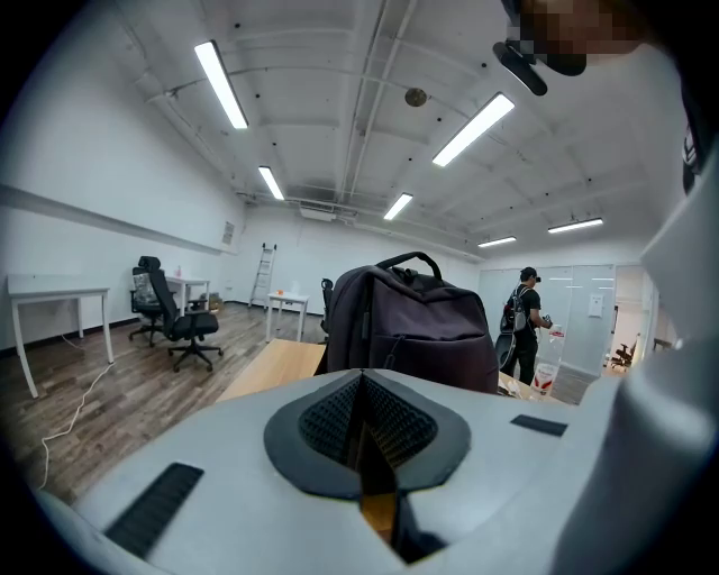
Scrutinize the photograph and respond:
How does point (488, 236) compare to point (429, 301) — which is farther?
point (488, 236)

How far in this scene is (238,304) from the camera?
14.204 ft

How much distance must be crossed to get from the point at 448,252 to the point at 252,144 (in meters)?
6.084

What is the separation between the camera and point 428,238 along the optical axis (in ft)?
16.440

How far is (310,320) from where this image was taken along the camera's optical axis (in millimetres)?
4173

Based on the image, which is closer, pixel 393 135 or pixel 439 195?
pixel 393 135

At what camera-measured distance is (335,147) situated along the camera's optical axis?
2585 millimetres

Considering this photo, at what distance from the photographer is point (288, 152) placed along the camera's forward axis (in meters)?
2.658

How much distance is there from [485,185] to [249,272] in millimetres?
6444

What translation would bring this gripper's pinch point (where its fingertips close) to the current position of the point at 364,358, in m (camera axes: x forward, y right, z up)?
(0.082, -0.003, -0.032)

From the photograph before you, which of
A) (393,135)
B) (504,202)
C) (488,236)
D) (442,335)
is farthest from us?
(488,236)

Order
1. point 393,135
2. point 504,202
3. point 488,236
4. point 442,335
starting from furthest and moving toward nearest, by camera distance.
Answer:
point 488,236 → point 504,202 → point 393,135 → point 442,335

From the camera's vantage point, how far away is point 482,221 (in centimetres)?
440.2

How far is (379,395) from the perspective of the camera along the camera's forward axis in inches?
3.53

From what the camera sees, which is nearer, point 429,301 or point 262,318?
point 429,301

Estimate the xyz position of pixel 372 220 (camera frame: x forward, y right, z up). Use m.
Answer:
(4.722, 0.339, 1.933)

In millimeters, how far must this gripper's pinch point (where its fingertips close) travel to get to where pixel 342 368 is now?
105

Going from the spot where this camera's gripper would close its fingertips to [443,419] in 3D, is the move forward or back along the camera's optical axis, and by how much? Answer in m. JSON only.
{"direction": "back", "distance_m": 0.054}

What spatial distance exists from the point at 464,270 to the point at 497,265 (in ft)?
3.744

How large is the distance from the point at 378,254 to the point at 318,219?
202.4 centimetres

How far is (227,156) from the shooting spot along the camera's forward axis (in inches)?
94.19

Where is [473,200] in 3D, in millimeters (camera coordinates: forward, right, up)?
(3613, 2890, 2232)

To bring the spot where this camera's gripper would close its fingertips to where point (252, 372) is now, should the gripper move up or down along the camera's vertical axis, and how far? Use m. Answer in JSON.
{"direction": "down", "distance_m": 0.247}

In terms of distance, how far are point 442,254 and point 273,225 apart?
540.0 cm

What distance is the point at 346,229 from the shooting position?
4852mm

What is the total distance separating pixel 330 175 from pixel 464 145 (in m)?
2.947

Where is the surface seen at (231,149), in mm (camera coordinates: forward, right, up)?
(2308, -2534, 2713)
